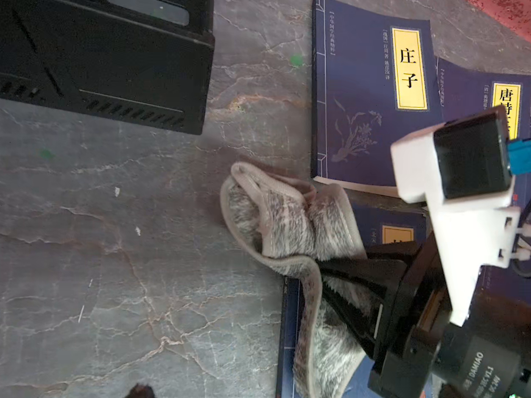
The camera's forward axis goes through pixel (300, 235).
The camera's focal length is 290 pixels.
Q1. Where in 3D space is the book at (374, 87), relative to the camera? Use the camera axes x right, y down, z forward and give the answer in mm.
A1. (75, -139, 285)

